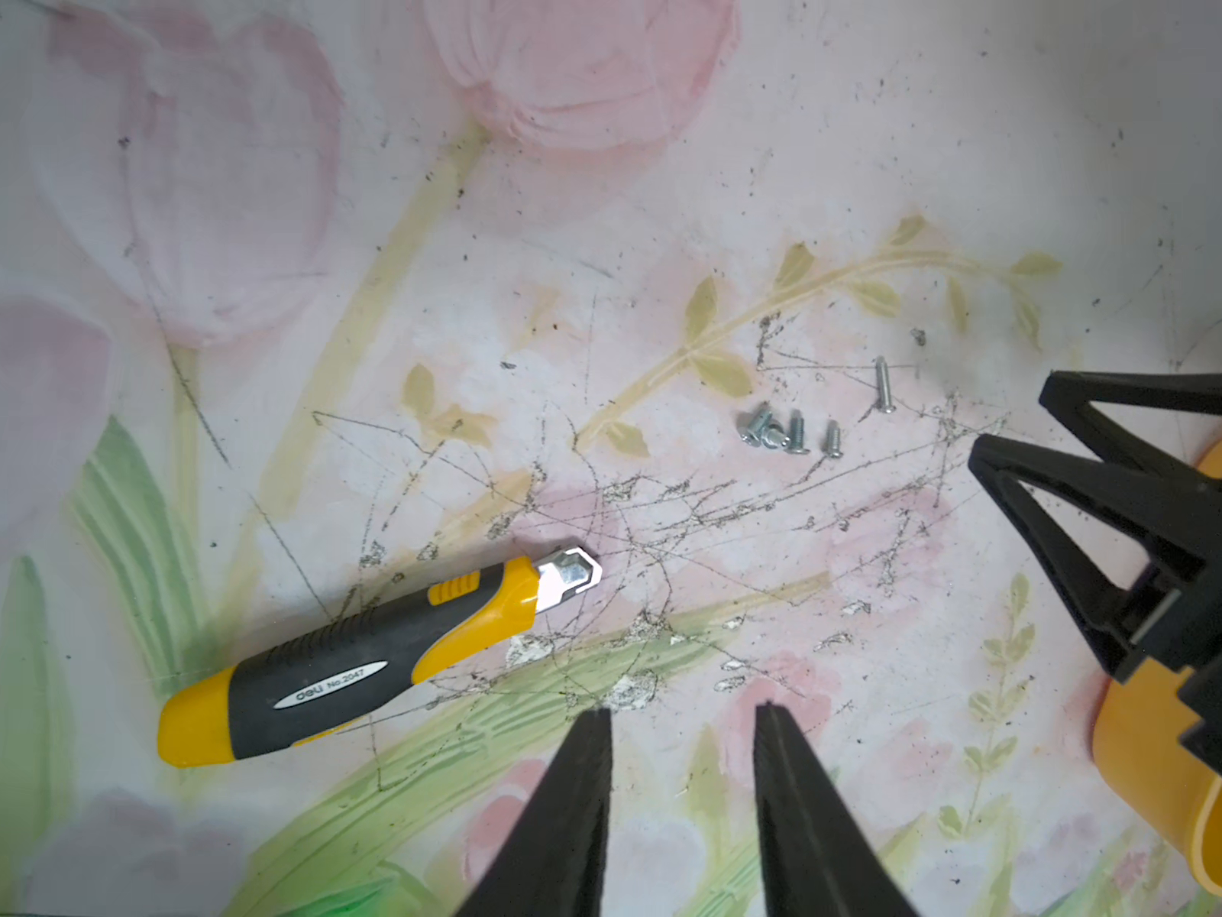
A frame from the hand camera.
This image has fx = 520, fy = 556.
1. the yellow-black utility knife how wide
Answer in millimeters.
33
